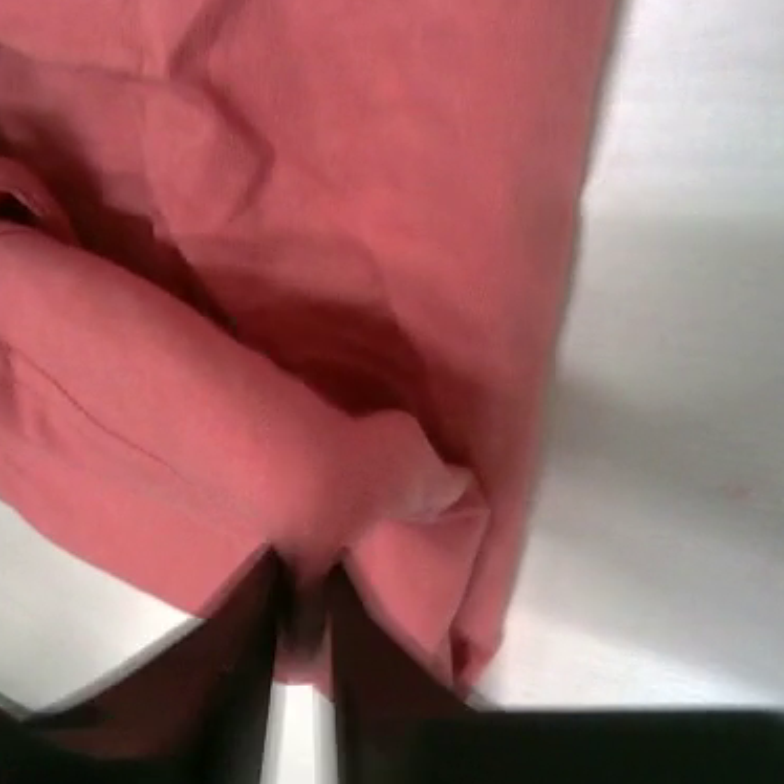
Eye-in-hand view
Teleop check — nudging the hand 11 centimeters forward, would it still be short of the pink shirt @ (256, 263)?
No.

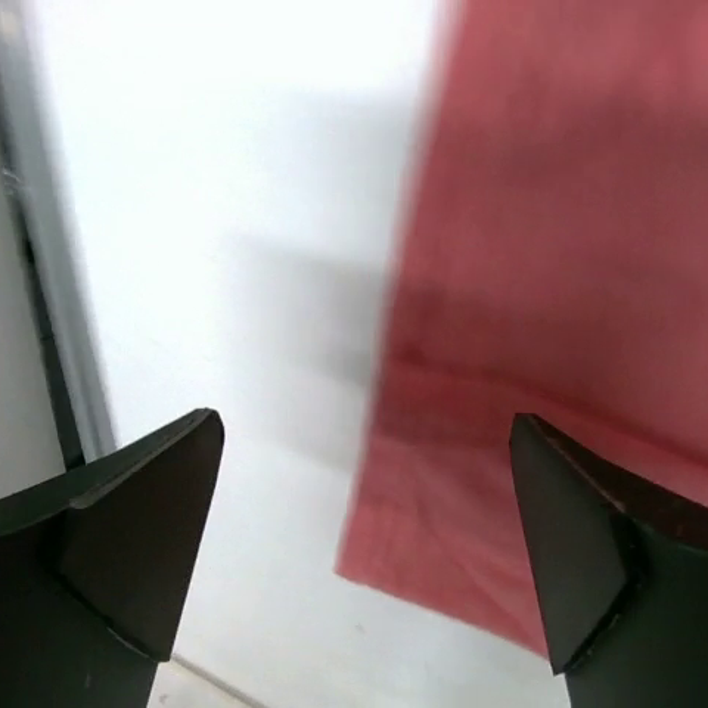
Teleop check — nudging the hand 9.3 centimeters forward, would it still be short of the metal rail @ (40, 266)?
Yes.

